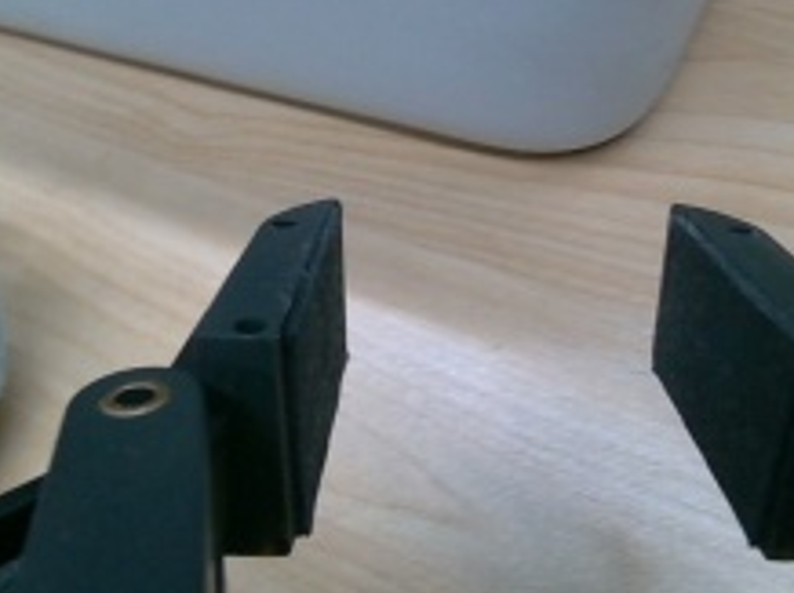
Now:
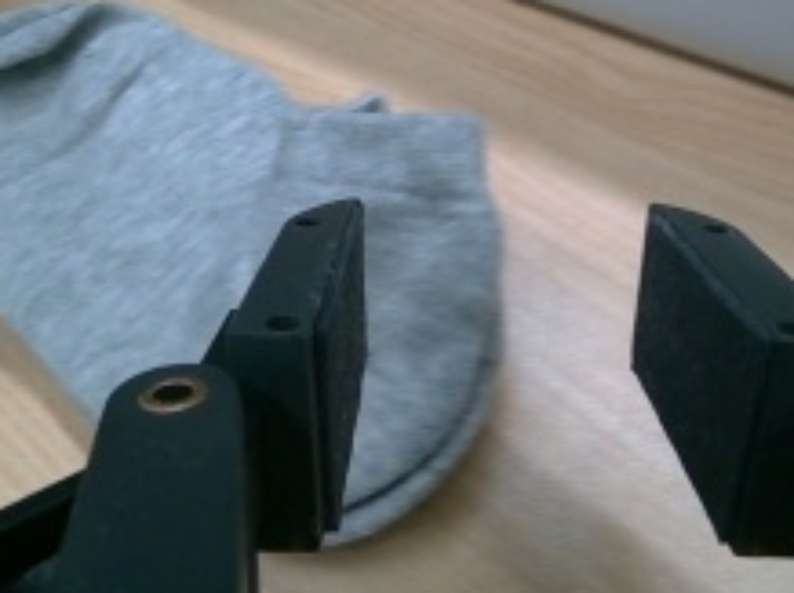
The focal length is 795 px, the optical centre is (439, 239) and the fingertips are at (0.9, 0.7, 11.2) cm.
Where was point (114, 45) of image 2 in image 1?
out of view
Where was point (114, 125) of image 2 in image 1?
out of view
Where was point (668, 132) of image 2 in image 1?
[224, 162]
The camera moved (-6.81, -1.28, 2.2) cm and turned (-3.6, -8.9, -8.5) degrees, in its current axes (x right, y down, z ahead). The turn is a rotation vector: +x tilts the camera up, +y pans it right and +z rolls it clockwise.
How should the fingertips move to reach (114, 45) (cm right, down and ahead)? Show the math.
Match in image 1: out of view, so can't triangulate
Estimated depth ≈ 19.7 cm
Right of the camera = (x - centre x) · depth / focal length = (114 - 439) · 19.7 / 795 = -8.1 cm
Down from the camera = (y - centre y) · depth / focal length = (45 - 239) · 19.7 / 795 = -4.8 cm
Offset = (right, down, depth) - fingertips = (-8.1, -4.8, 19.7) - (0.9, 0.7, 11.2) = (-9.0, -5.5, 8.5) cm
Between the fingers? no
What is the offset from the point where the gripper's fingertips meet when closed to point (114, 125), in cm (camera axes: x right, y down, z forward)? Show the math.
Match in image 1: out of view, so can't triangulate
Estimated depth ≈ 18.6 cm
Right of the camera = (x - centre x) · depth / focal length = (114 - 439) · 18.6 / 795 = -7.6 cm
Down from the camera = (y - centre y) · depth / focal length = (125 - 239) · 18.6 / 795 = -2.7 cm
Offset = (right, down, depth) - fingertips = (-7.6, -2.7, 18.6) - (0.9, 0.7, 11.2) = (-8.5, -3.4, 7.4) cm
Between the fingers? no
